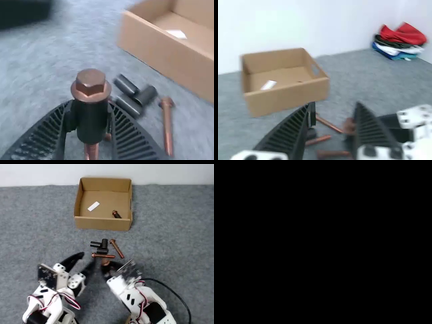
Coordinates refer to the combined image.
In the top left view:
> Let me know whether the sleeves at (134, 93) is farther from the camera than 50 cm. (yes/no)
no
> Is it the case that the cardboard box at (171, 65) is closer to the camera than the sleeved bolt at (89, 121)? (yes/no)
no
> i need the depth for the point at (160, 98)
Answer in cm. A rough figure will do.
28 cm
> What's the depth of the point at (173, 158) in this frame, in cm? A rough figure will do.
23 cm
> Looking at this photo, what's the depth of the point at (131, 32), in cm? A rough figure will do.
31 cm
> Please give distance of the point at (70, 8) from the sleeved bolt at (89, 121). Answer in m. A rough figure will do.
0.34 m
